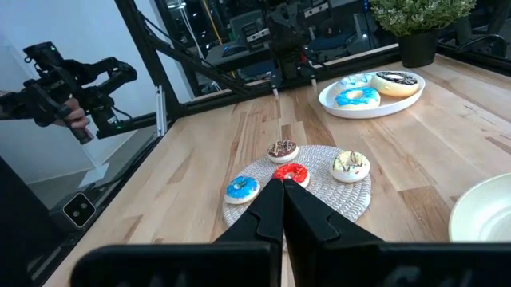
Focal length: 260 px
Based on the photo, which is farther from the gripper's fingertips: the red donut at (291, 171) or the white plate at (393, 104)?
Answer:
the white plate
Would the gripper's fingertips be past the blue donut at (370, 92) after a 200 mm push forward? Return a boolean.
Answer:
false
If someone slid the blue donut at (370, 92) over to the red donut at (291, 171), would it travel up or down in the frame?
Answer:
down
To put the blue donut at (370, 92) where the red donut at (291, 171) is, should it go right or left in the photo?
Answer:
left
